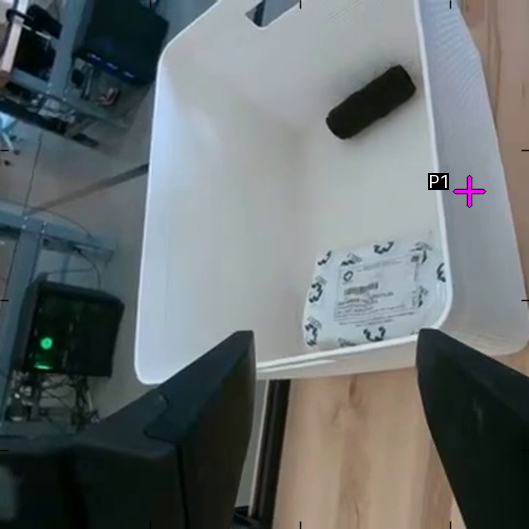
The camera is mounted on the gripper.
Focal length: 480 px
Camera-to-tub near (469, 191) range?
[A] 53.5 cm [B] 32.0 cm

B

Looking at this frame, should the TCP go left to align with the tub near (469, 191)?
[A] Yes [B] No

B

